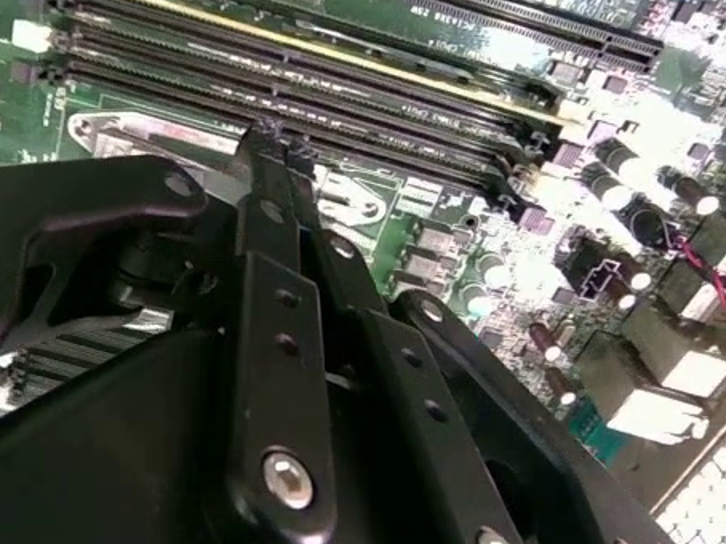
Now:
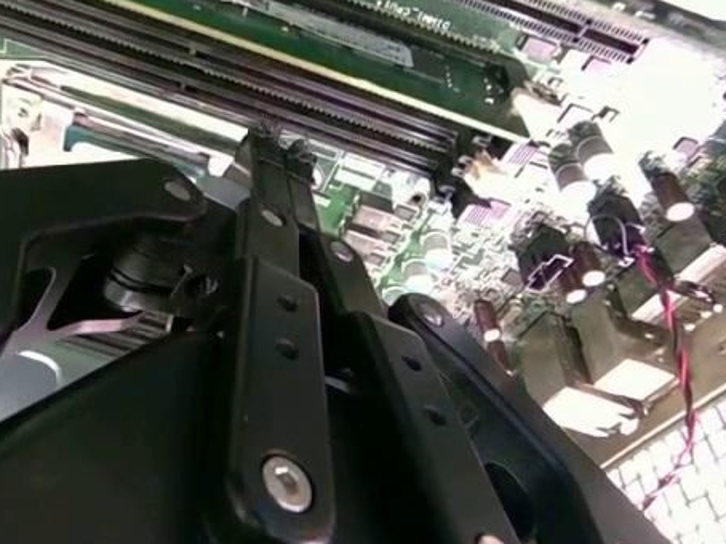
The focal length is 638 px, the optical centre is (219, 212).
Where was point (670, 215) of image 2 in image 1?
[700, 209]
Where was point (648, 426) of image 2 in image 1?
[718, 423]
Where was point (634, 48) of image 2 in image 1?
[648, 59]
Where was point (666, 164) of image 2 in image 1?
[683, 170]
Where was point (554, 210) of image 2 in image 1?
[593, 224]
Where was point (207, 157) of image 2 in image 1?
hidden
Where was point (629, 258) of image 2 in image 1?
[672, 251]
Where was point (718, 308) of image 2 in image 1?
out of view
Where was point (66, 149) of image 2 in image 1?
hidden
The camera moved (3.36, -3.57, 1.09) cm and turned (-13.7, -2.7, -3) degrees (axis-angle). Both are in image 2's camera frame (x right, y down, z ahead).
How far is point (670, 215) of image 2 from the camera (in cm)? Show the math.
Match in image 1: (700, 209)
Lens distortion: too large to triangulate
Depth ≈ 15.8 cm
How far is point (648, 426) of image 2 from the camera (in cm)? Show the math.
Match in image 1: (718, 423)
Lens distortion: too large to triangulate
Depth ≈ 18.0 cm
